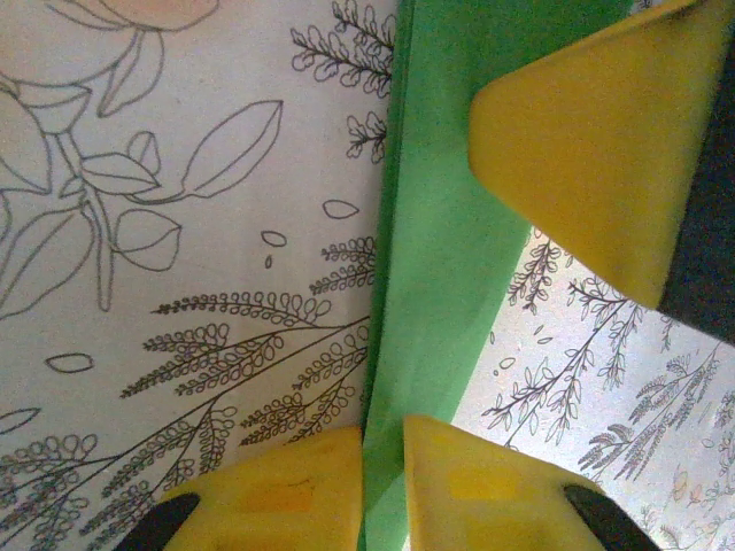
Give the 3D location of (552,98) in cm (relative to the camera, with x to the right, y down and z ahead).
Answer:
(2.5, -2.4, 6.1)

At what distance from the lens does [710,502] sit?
0.666 ft

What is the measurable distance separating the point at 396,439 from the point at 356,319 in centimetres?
2.9

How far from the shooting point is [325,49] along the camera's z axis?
0.07 m

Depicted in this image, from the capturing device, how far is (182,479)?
0.07m

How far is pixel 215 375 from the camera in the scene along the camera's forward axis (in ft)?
0.24

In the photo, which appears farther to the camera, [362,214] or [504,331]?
[504,331]

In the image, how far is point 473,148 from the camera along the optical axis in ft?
0.26

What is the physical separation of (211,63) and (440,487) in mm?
71

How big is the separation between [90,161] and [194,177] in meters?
0.01

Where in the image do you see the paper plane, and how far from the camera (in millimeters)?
[442,230], 90 millimeters

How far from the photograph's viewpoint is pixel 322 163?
0.253 ft

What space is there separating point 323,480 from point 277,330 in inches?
1.03

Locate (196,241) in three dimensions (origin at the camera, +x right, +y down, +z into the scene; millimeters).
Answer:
(-27, -5, 69)

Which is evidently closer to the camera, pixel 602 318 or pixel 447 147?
pixel 447 147

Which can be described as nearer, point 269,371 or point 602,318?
point 269,371

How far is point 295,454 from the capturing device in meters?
0.08

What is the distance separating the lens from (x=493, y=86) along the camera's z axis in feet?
0.23
